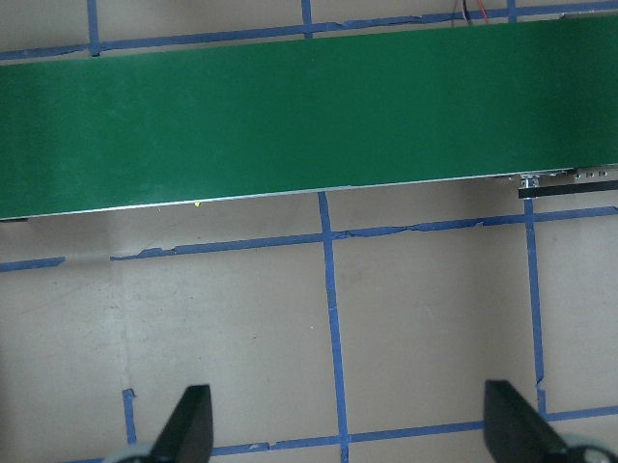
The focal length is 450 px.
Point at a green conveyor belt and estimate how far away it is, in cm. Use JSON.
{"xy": [103, 132], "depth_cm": 43.7}
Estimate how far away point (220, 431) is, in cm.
52.7
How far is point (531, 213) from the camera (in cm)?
52.7
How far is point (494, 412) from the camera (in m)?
0.14
